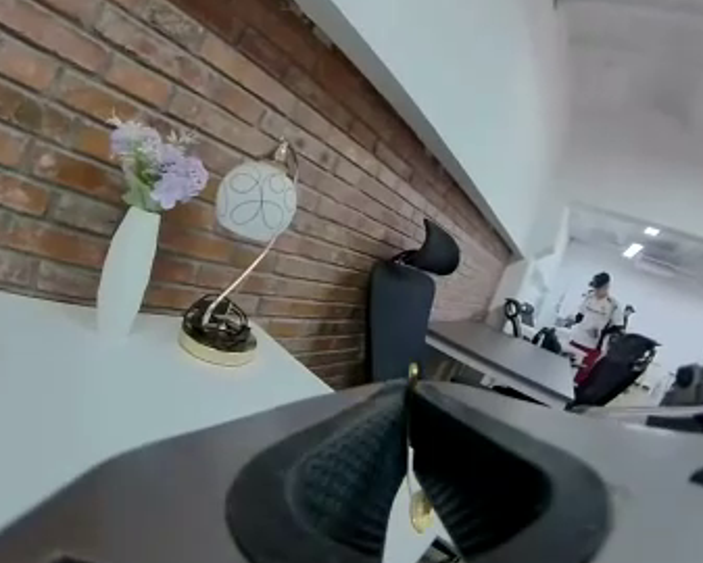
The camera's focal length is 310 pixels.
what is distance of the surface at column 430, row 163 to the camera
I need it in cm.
Maybe 116.2 cm.
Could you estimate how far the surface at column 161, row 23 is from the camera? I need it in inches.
About 15.9 in.
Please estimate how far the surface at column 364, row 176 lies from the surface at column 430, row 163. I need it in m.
~0.395 m
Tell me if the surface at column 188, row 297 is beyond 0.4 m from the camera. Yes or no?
Yes
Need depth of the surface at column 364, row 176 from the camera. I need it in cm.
Depth: 92.2 cm.
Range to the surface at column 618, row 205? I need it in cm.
Depth: 227.1 cm.
